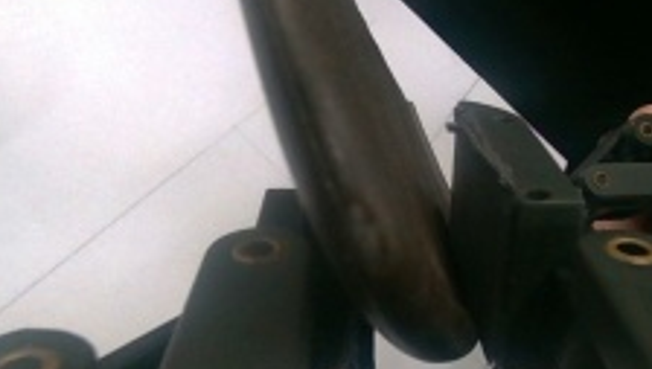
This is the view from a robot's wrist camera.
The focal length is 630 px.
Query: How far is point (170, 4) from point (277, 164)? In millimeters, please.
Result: That's roughly 113 mm.
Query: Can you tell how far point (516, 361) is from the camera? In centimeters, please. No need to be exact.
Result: 9 cm or so.
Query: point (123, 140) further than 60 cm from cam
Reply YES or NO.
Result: NO
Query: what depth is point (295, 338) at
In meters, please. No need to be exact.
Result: About 0.07 m from the camera.
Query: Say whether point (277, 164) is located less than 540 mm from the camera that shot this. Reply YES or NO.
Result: YES
